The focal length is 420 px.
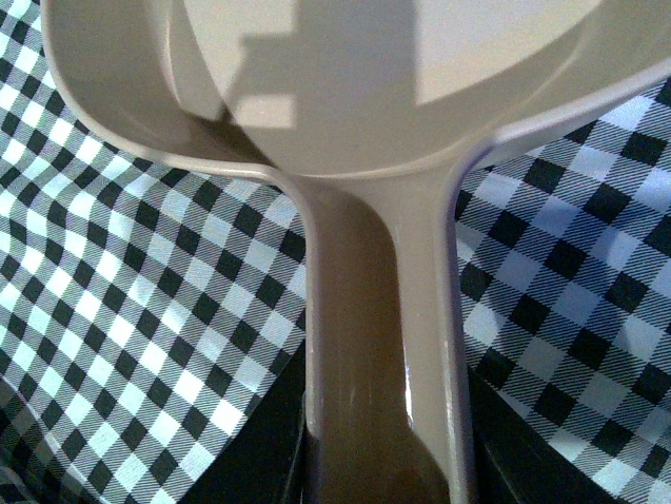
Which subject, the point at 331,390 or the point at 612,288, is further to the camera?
the point at 612,288

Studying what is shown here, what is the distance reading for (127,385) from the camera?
6.97 inches

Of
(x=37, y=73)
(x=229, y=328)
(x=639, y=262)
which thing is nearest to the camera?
(x=639, y=262)

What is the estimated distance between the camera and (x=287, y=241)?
0.16 m

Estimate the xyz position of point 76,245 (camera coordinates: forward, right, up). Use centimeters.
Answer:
(18.7, -11.6, 0.3)

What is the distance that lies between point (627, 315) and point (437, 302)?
91mm

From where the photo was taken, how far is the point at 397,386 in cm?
8.1

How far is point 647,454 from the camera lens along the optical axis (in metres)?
0.13

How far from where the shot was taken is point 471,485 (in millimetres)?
67

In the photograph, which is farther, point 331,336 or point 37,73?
point 37,73

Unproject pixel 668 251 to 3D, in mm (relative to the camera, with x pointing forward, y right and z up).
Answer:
(128, 102, 0)

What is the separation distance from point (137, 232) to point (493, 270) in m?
0.14

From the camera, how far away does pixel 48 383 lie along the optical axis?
19.0 centimetres

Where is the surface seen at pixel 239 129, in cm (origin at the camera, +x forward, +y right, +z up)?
(16.5, -3.8, 4.8)

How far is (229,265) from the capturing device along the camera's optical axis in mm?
166

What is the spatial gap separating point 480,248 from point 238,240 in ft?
0.29

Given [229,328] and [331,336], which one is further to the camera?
[229,328]

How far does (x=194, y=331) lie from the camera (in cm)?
16.9

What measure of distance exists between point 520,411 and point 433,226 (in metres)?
0.09

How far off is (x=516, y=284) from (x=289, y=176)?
0.09 m

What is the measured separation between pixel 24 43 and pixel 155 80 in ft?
0.31

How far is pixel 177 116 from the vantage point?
0.17 meters

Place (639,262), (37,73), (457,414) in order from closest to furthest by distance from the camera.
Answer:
(457,414)
(639,262)
(37,73)
